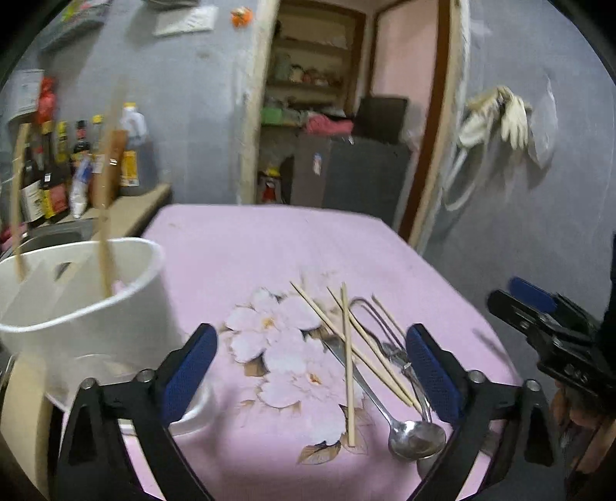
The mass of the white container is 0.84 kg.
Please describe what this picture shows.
A gripper with blue pads is positioned over a pink table with a floral design, on which chopsticks and metal utensils lie beside a white container, with bottles on a counter and a doorway in the background.
Answer this for the image: the pink desk at <270, 247> closer to the camera than the spoon at <414, 437>?
no
Camera distance of pixel <471, 377>? Reply in plain English.
Pixel <471, 377> sits 6.3 cm from the camera.
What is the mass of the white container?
0.84 kg
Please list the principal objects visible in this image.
Table, white container, chopsticks, metal utensils, bottles, gloves, gripper
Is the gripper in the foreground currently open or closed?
Open
